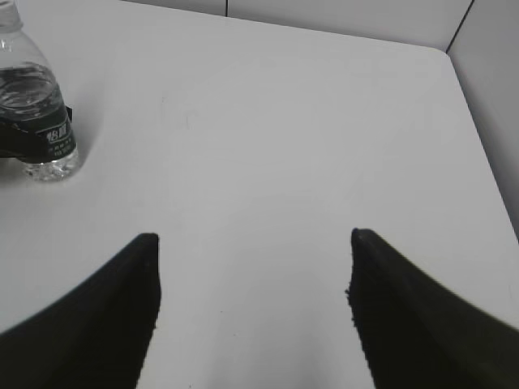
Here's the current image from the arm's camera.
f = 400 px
Vertical misalignment, gripper frame, to the white cap at (11, 23): how much and which way?

5.2 cm up.

If I wanted my jaws lined up with the bottle at (31, 100), how far would I slide sideways?

19.7 cm to the left.

The white cap at (11, 23): left or right of the hand?

Left.

